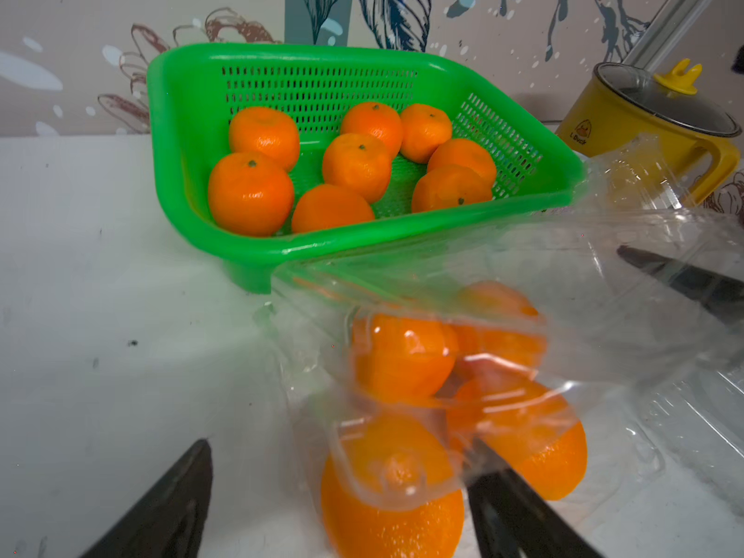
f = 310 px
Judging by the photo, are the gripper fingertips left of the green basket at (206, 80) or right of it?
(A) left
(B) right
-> B
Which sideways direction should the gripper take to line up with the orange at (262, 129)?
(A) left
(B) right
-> A
